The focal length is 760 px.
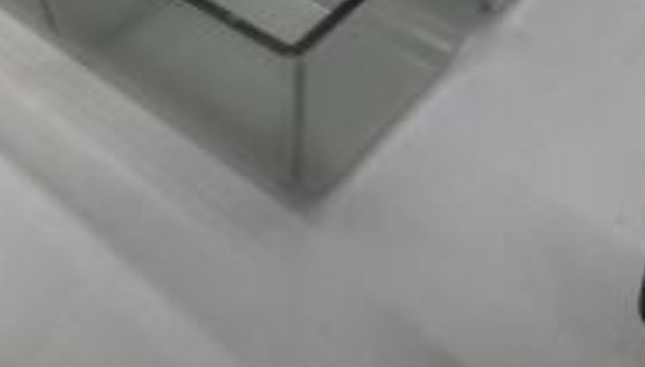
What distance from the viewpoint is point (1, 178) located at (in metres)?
0.14

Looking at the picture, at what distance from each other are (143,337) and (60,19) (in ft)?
0.21

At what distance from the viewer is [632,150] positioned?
14.9cm

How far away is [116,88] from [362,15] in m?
0.07

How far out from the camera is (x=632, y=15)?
0.557ft

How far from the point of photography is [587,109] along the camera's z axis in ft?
0.51

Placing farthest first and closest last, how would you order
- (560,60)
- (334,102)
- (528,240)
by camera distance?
1. (560,60)
2. (528,240)
3. (334,102)

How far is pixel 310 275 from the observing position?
0.13 m

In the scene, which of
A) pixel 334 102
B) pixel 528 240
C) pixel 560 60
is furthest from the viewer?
pixel 560 60

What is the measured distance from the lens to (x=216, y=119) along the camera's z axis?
12.4cm

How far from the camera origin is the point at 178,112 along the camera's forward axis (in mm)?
132

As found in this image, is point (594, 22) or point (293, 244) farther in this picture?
point (594, 22)

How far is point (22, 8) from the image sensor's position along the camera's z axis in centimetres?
15.3

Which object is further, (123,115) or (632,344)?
(123,115)

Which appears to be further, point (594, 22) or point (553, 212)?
point (594, 22)

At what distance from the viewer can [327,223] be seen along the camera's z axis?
13.6 centimetres

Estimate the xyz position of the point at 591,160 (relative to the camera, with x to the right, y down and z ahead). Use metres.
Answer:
(0.048, -0.004, 0.147)

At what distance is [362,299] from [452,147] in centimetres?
3.7

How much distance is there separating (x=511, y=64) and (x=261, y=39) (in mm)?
77

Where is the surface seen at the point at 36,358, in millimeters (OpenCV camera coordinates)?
(-47, 29, 118)

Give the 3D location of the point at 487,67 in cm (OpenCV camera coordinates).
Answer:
(3.3, -2.4, 15.9)
